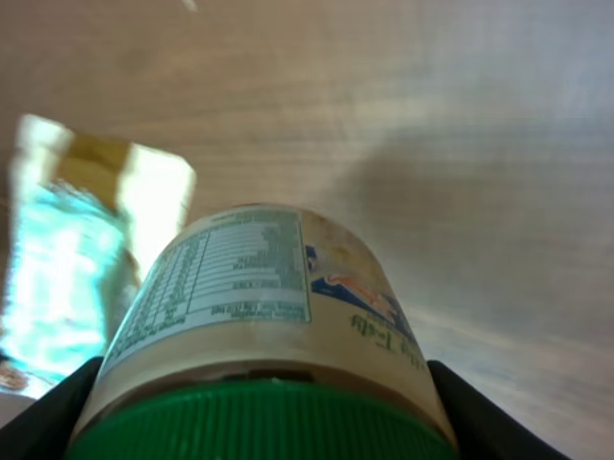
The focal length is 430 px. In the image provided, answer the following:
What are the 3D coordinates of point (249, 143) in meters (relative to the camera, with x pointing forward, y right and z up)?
(0.249, -0.034, 0.050)

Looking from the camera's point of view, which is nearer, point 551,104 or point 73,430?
point 73,430

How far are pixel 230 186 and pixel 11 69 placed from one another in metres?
0.215

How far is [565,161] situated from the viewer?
0.193 metres

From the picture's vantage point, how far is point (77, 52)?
287 millimetres

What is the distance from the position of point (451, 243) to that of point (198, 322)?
0.171 m

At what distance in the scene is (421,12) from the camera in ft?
0.665

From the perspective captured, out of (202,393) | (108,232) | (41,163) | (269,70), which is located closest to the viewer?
(202,393)

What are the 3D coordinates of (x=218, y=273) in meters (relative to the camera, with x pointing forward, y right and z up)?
(0.083, -0.017, -0.009)

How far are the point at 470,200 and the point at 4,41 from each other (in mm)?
353

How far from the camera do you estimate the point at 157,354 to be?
0.070m

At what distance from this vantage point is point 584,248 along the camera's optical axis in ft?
0.646

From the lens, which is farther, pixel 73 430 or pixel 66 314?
pixel 66 314

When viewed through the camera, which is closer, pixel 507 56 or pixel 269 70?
pixel 507 56

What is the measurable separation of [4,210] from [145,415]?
378 mm

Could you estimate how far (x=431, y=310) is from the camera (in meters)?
0.228

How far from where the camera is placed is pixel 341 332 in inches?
2.90

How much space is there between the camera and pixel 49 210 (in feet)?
0.908

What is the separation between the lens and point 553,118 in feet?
0.628

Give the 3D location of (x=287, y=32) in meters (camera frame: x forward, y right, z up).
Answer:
(0.228, -0.011, 0.106)

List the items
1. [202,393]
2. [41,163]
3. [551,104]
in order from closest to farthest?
[202,393] < [551,104] < [41,163]
